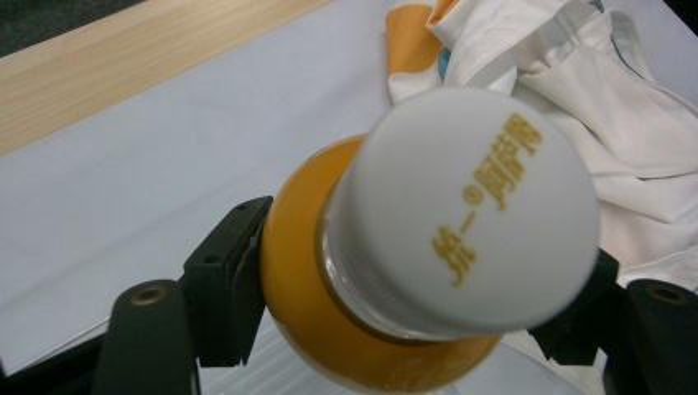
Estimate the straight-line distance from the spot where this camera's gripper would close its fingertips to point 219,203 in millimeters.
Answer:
206

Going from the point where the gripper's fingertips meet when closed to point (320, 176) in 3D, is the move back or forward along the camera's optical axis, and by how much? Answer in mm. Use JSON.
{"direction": "back", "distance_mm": 32}

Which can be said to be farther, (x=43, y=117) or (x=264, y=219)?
(x=43, y=117)

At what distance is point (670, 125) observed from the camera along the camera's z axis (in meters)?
0.299

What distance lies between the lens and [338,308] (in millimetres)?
70

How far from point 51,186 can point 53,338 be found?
0.362 feet

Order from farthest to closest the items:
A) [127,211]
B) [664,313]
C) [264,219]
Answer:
1. [127,211]
2. [264,219]
3. [664,313]

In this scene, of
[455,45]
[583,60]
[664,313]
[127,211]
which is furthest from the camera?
[583,60]

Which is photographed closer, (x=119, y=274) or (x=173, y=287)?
(x=173, y=287)

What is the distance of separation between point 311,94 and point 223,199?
121 mm

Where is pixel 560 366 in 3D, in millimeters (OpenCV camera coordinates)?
(173, 138, 287)

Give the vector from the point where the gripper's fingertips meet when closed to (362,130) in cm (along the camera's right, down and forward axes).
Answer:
(0.3, -6.6, 20.6)

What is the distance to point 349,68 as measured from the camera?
1.090 ft

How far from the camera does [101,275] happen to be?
259mm

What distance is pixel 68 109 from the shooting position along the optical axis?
0.296 m

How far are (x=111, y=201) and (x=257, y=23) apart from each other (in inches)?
8.42

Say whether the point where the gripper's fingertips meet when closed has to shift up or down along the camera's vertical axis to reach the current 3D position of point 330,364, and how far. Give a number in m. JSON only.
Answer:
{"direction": "down", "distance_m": 0.028}

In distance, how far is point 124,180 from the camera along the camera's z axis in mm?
278

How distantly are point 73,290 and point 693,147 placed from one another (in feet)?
1.612

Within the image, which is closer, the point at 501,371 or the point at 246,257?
the point at 246,257

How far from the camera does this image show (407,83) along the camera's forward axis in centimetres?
31.0

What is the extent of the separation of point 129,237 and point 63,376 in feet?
0.780

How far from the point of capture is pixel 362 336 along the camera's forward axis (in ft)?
0.232

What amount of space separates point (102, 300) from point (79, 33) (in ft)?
0.789

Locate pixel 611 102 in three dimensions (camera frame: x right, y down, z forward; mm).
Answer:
(231, -82, 309)

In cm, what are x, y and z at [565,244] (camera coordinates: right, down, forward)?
(2.8, 0.6, 4.5)

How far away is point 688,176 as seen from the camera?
0.278 meters
